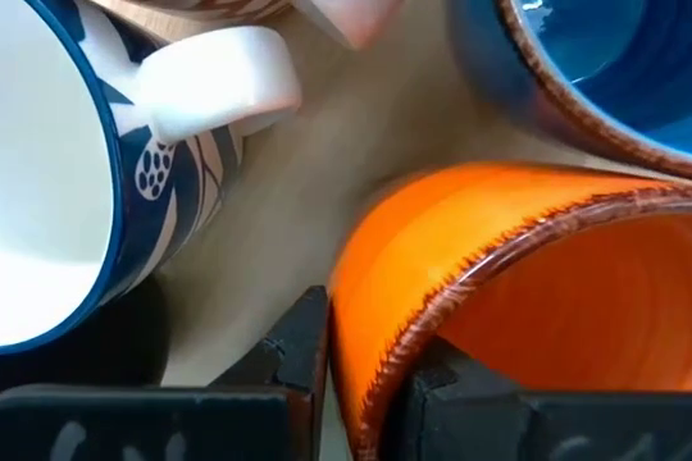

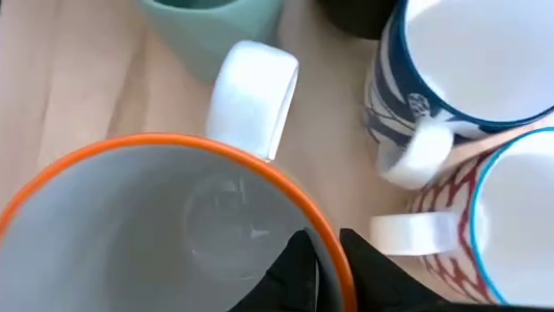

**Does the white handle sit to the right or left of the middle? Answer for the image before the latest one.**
left

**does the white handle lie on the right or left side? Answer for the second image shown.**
right

